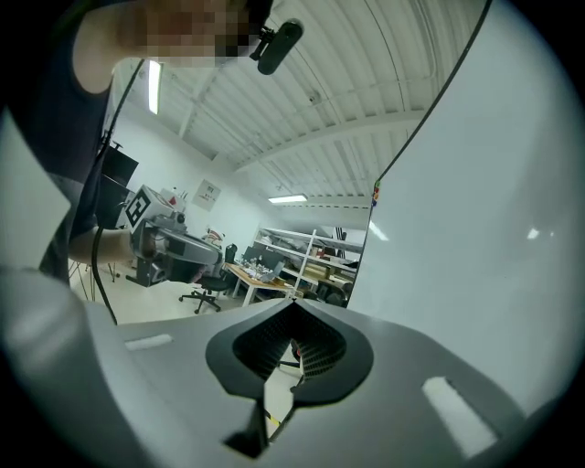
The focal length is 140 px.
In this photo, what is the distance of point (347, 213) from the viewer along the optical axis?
3104mm

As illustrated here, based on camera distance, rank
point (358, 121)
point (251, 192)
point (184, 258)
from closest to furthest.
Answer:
1. point (184, 258)
2. point (358, 121)
3. point (251, 192)

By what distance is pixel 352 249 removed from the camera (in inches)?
98.70

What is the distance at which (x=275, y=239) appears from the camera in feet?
13.925

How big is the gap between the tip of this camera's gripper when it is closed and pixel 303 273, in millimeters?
2571

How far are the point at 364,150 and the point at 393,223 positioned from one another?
172.8 centimetres

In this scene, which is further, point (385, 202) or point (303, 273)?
point (303, 273)

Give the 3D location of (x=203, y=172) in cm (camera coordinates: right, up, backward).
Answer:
(-198.7, 133.9, -254.0)

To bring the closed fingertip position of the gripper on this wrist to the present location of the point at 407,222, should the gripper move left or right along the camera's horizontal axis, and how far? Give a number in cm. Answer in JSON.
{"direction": "right", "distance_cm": 30.1}

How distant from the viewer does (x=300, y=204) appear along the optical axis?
12.453ft

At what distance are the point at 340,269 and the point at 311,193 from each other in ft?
6.005

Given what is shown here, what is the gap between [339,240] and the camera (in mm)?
2397

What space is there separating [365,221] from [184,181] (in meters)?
3.934

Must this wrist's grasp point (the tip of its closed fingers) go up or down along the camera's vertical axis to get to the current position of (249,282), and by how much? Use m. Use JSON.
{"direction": "down", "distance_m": 0.653}

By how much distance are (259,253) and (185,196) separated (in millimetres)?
2015

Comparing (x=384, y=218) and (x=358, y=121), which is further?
(x=358, y=121)

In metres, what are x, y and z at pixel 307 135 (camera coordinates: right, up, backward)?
(0.177, 1.324, -1.628)

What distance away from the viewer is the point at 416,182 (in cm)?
28.3

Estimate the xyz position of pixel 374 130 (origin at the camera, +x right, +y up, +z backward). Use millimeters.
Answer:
(809, 1049, -1085)

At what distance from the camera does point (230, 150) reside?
2.511 m

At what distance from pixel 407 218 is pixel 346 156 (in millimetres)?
1919

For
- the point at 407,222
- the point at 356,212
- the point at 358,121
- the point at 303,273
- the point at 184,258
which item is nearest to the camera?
the point at 184,258

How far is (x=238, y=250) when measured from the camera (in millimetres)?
3451

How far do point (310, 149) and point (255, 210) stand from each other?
233.0 centimetres

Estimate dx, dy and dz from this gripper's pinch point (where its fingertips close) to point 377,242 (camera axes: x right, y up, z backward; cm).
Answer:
(30.1, 2.1, -33.5)

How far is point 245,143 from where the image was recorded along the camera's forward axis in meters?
2.178
